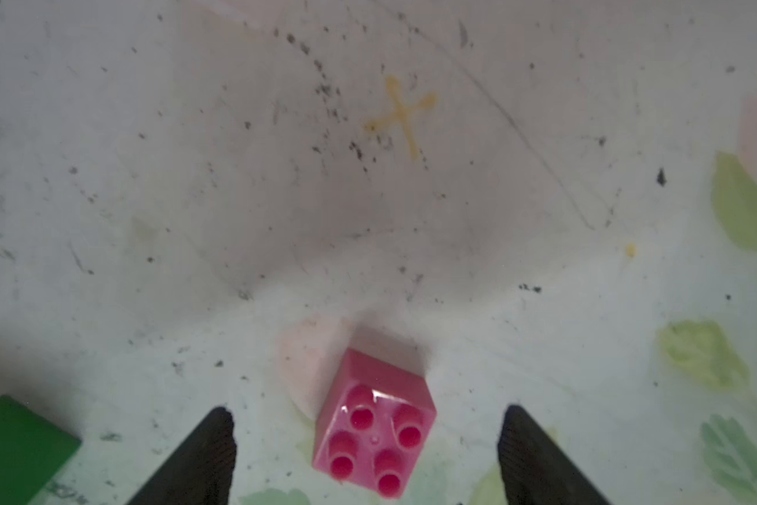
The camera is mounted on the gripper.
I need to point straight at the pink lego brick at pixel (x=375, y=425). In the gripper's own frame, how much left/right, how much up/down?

0.2 centimetres right, then 2.8 centimetres down.

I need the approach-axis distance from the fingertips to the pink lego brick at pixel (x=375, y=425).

2.0 centimetres forward.

